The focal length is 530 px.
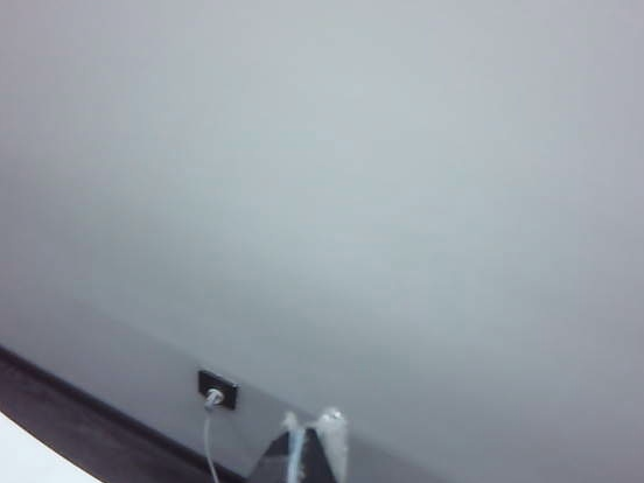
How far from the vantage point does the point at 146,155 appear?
827mm

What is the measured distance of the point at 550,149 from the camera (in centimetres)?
57.3

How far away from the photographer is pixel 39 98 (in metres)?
0.86

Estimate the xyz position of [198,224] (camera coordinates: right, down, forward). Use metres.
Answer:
(-0.197, -0.027, 0.856)

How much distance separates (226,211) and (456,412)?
478 millimetres

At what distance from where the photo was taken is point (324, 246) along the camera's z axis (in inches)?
30.36

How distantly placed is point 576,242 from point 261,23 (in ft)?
1.49

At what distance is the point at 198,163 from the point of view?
31.17 inches

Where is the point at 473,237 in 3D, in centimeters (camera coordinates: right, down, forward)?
(19.1, -0.5, 66.5)

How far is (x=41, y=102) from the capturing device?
86.0cm

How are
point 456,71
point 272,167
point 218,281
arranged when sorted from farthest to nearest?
point 218,281, point 272,167, point 456,71

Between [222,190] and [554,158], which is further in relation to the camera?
[222,190]

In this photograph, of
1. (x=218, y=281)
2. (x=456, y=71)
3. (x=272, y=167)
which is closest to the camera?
(x=456, y=71)

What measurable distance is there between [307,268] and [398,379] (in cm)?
23.5

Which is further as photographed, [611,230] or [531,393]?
[531,393]

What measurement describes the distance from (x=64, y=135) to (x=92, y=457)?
872 millimetres

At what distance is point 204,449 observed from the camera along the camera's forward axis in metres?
1.23

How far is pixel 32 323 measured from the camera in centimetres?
126.7

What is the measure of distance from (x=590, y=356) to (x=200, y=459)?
3.075 feet

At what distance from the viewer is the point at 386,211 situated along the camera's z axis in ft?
2.29

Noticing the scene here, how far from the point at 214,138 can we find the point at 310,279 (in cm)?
25.3

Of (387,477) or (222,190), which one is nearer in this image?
(222,190)

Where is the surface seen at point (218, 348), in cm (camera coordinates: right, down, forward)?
(-19.4, 20.1, 101.1)
